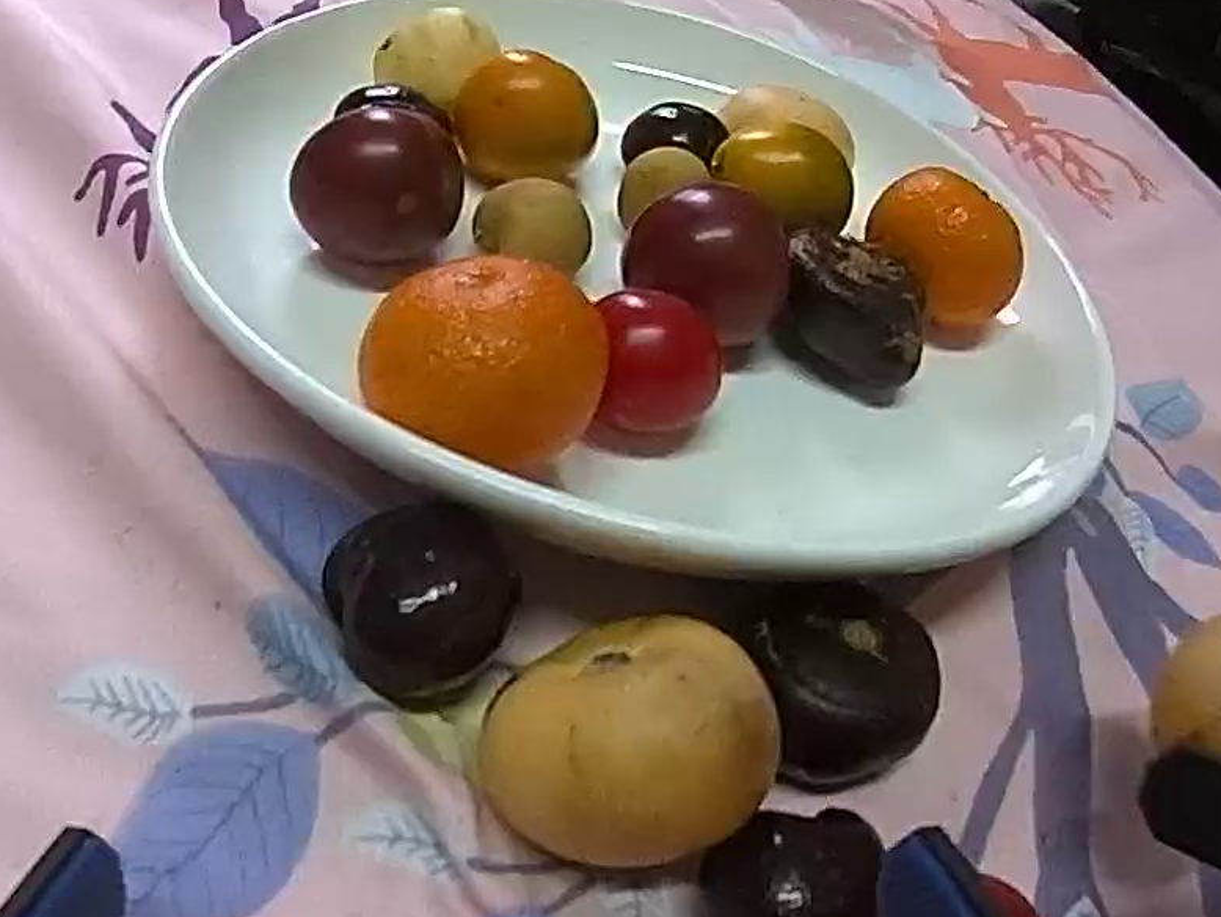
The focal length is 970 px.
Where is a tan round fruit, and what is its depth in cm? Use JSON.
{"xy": [625, 752], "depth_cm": 13.3}
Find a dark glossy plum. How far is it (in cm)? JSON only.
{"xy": [424, 589], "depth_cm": 15.6}
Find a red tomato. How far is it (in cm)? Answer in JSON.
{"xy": [659, 376], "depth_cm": 18.9}
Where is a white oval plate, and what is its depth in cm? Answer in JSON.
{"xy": [799, 482], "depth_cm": 20.7}
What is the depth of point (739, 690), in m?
0.140
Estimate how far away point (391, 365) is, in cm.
16.6
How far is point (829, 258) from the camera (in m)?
0.216
